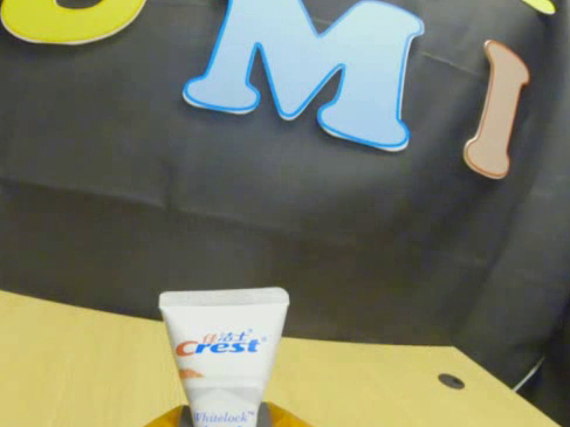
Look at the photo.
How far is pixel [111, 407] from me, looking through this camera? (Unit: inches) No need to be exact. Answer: 12
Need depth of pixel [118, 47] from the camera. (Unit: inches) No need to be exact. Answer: 20
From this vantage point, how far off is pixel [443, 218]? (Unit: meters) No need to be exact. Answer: 0.70
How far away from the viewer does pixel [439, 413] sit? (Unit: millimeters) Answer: 461
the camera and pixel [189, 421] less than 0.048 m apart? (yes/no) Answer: no
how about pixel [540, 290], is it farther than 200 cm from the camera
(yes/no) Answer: no
